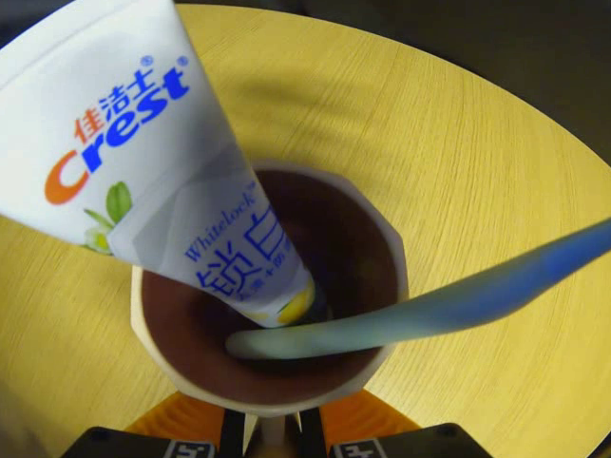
> Report the depth value at point (354, 386). Measure in m. Roughly is fine. Tell me briefly.
That's 0.08 m.
> Tell me how far into the scene point (7, 233) sits, measured from the camera. Measure in m. Roughly is fine. Tell me briefly.
That's 0.17 m.
> Tell me the distance between the cup seen at (366, 208) and point (516, 328). Measure in m. Roughly is fine. Tell me briefly.
Close to 0.19 m.
> Compared to the cup seen at (366, 208), how much farther from the lens is point (86, 290) (m)? Roughly is fine. Tell me briefly.
Close to 0.08 m.
> camera to point (366, 367) longer than camera to point (516, 328)? True or false?
false
> How far off is point (383, 386) from point (354, 386) (m)? Roughly is fine. Tell me briefly.
0.11 m
> What distance separates point (383, 386) from the camera (m)? Roughly is fine. Tell me briefly.
Maybe 0.16 m.
